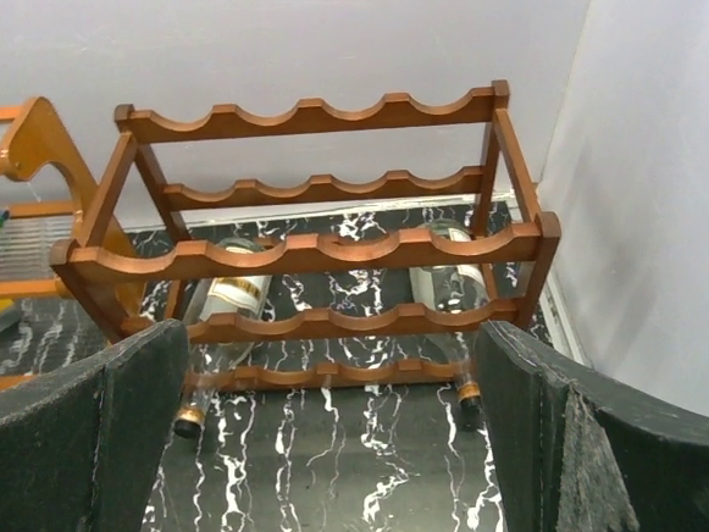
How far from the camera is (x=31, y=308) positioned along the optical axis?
0.751 m

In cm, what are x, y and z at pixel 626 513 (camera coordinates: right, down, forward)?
(3.6, 3.3, 6.9)

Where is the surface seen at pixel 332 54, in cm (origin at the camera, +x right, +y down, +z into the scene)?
(-2.8, -27.1, 67.8)

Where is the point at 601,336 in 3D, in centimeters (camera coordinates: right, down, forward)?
(30.6, 8.7, 65.1)

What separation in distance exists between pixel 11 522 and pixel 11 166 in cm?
50.5

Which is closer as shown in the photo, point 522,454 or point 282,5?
point 522,454

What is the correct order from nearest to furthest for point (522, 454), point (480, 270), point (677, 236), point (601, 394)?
point (601, 394)
point (522, 454)
point (677, 236)
point (480, 270)

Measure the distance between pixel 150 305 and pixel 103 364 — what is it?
0.683 metres

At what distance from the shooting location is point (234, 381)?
0.627m

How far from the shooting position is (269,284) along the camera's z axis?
2.337 ft

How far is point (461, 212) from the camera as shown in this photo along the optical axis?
0.816m

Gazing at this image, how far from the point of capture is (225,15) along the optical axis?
634 mm

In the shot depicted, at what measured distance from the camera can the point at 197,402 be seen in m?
0.587

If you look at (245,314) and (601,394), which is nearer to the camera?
(601,394)

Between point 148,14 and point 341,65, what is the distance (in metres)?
0.239

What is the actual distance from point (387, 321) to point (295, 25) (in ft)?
1.253

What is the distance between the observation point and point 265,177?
2.693 ft

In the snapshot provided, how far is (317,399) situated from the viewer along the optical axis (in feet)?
2.097

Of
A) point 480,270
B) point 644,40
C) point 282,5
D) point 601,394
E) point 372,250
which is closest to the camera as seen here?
point 601,394

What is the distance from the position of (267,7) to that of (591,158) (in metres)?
0.434

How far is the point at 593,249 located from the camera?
65.9cm

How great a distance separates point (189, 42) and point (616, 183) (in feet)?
1.762

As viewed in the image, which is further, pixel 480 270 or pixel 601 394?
pixel 480 270
